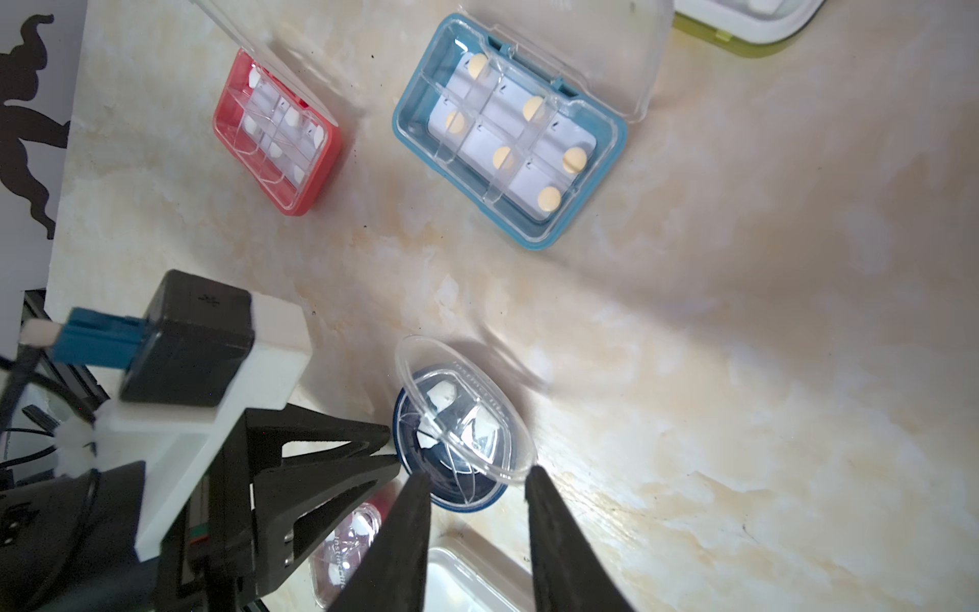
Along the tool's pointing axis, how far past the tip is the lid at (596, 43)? roughly 13.7 centimeters
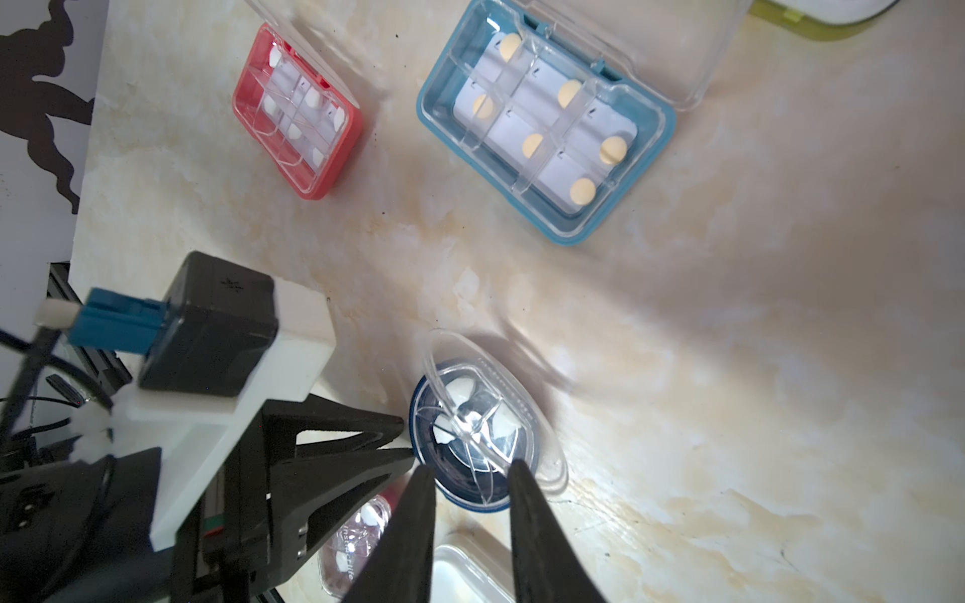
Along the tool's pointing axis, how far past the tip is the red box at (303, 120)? roughly 19.6 centimeters
